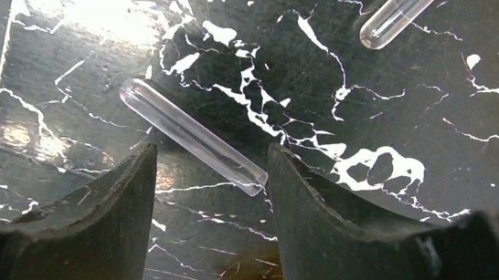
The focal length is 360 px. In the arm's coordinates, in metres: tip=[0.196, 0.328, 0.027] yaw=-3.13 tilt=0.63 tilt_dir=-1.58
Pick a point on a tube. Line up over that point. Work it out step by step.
Tube: pixel (207, 146)
Where the gripper would land: (213, 139)
Offset right in the picture ≈ -0.003 m
Offset up in the picture ≈ -0.003 m
Picture right, in the arm's axes = (cos(yaw), sin(yaw)) = (cos(-3.13), sin(-3.13)) = (-1.000, -0.012)
Picture up, in the arm's axes = (-sin(yaw), cos(yaw)) = (0.012, -1.000)
Move = offset right * picture right + offset up * picture up = -0.003 * (-1.000, -0.012) + (-0.003) * (0.012, -1.000) = (0.003, 0.003) m
Target = tip + move = (0.196, 0.328) + (0.003, 0.003) = (0.199, 0.331) m
Distance to move = sqrt(0.003^2 + 0.003^2) = 0.004 m
Lined up to begin with (within 0.02 m)? 0.004 < 0.02, so yes
